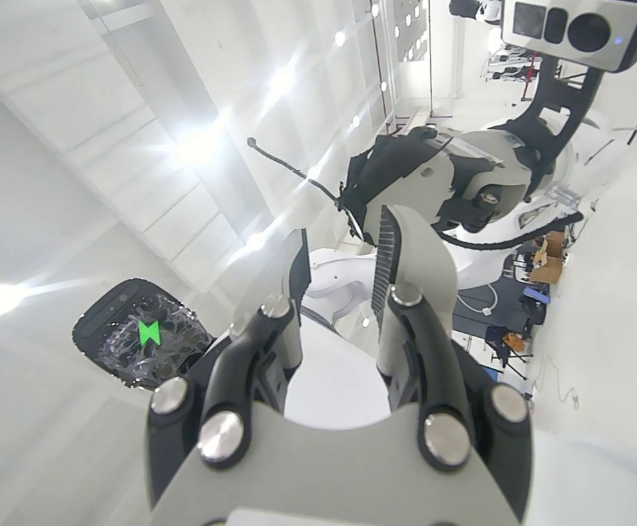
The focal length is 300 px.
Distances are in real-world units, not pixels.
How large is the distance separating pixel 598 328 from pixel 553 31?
9.001 ft

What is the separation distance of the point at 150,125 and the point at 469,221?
3416mm

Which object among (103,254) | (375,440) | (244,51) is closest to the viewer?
(375,440)

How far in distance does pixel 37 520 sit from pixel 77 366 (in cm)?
151.9

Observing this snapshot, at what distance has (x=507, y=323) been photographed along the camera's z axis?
12.476ft

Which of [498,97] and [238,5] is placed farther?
[498,97]

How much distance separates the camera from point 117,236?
3.159 meters

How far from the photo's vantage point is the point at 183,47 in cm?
286.3

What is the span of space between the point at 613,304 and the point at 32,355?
450.0cm

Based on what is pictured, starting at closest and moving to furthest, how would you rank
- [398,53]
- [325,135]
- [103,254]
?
[103,254], [325,135], [398,53]

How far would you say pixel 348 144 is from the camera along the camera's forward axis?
5.926 metres

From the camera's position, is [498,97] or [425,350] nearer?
[425,350]

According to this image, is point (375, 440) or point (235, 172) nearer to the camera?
point (375, 440)

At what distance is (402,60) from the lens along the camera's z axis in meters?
6.215

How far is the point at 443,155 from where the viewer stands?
189 millimetres

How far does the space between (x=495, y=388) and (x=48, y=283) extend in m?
3.504

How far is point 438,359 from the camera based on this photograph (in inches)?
3.15

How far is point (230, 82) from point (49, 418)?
153.12 inches

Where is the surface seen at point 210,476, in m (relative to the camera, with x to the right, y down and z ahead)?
(-0.021, 0.042, 0.068)

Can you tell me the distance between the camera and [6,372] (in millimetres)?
2734

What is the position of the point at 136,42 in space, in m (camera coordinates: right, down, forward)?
(-1.767, -2.164, 2.775)

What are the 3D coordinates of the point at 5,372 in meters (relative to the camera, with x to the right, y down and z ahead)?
(-2.510, 0.844, 2.723)

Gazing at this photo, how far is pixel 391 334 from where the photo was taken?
100 mm
